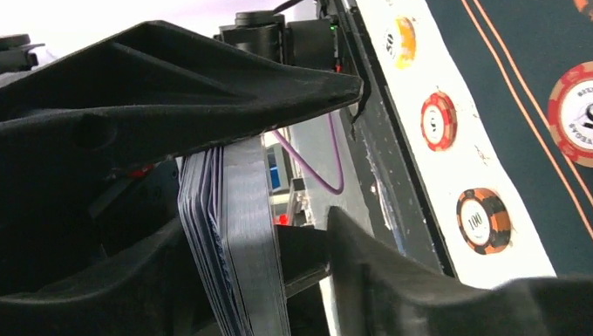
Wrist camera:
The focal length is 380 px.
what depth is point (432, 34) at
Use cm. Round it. Maybe 27 cm.
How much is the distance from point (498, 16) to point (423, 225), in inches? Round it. That's roughly 7 in.
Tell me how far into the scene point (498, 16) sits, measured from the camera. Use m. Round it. 0.20 m or so.
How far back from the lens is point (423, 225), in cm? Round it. Maybe 33 cm.
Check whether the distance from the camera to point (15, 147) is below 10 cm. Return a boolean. True
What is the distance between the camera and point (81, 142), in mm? 85 mm or so.
